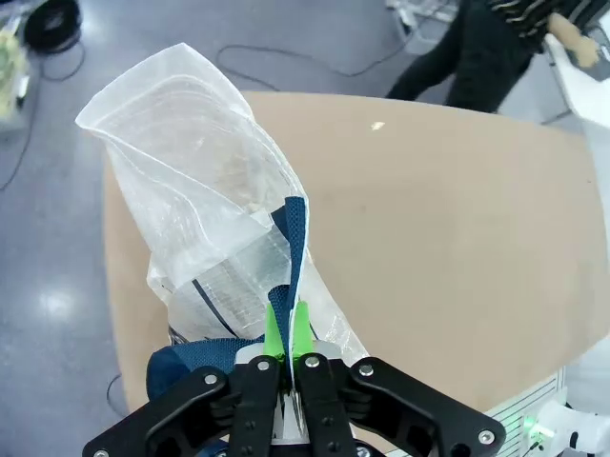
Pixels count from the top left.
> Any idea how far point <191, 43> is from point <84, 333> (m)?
About 1.380 m
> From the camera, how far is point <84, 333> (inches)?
About 46.0 in
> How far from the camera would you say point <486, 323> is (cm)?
About 55.0 cm
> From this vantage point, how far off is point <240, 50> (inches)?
About 57.5 in
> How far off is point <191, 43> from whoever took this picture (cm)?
About 140.6 cm
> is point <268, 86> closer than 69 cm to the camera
No
